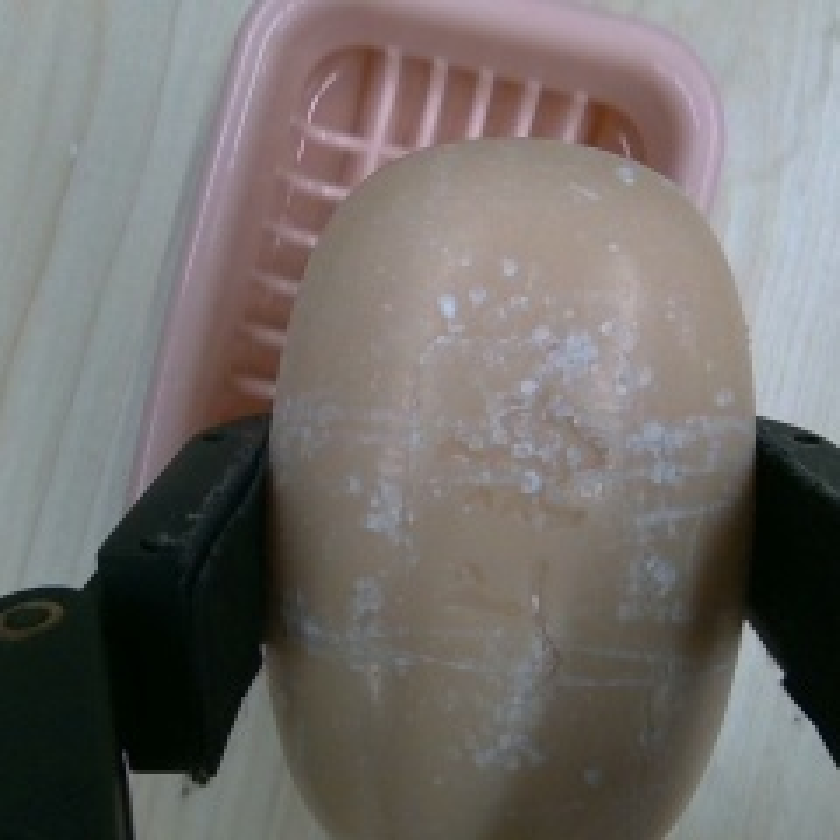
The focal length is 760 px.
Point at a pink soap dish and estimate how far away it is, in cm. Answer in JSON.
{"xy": [369, 78], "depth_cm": 14.0}
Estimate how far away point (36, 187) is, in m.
0.158
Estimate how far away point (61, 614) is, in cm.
6.6
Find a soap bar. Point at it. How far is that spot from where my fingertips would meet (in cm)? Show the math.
Where the fingertips would meet: pixel (503, 463), depth: about 11.2 cm
Soap bar: pixel (512, 432), depth: about 7.2 cm
Ahead = object depth - fingertip depth = 7.2 - 11.2 = -4.0 cm
Right of the fingertips: about -0.3 cm
Down from the fingertips: about -0.5 cm
Distance = sqrt(ahead^2 + right^2 + down^2) = sqrt((-4.0)^2 + (-0.3)^2 + (-0.5)^2) = 4.0 cm
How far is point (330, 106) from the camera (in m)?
0.142
